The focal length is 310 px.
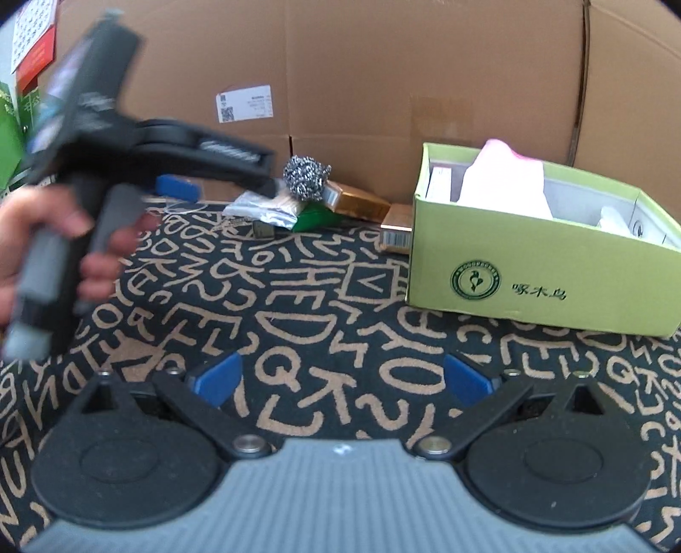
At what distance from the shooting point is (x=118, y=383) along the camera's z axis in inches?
2.73

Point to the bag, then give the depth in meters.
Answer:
[260, 212], 0.296 meters

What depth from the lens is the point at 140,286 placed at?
249 mm

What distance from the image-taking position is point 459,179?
0.988ft

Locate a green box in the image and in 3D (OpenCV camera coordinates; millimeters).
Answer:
[541,250], at (128, -16, 173)

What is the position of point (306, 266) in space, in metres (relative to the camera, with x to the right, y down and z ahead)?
(-0.030, -0.008, 0.275)

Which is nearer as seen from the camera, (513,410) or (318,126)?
(513,410)

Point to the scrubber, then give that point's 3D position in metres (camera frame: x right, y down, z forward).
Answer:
(305,177), at (-0.035, -0.097, 0.303)

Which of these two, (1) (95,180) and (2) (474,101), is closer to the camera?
(1) (95,180)

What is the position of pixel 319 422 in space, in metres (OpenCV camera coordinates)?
(-0.011, 0.077, 0.154)

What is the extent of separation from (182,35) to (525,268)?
1.514 ft

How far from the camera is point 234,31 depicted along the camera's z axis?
0.907 feet

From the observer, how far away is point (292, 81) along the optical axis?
0.305 meters

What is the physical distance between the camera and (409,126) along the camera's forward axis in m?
0.309

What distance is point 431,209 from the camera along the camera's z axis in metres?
0.182

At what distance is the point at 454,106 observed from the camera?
28.3 centimetres

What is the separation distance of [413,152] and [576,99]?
20.9 centimetres

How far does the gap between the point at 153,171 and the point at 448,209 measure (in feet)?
0.570

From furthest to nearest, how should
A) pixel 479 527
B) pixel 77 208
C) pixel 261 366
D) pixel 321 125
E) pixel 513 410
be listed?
pixel 321 125 → pixel 261 366 → pixel 77 208 → pixel 513 410 → pixel 479 527

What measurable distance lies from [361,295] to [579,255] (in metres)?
0.163
